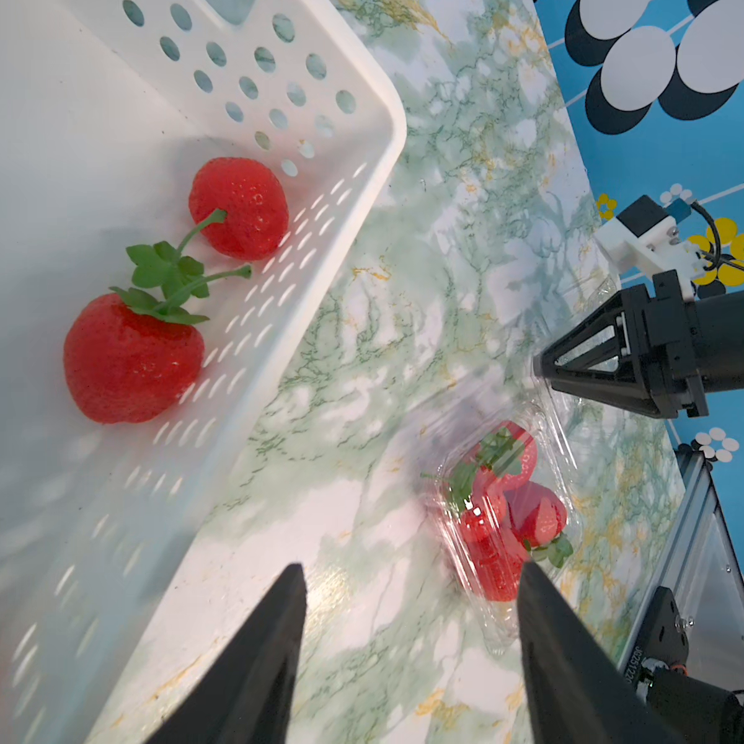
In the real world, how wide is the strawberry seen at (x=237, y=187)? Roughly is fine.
4 cm
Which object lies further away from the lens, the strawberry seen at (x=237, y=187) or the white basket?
the strawberry
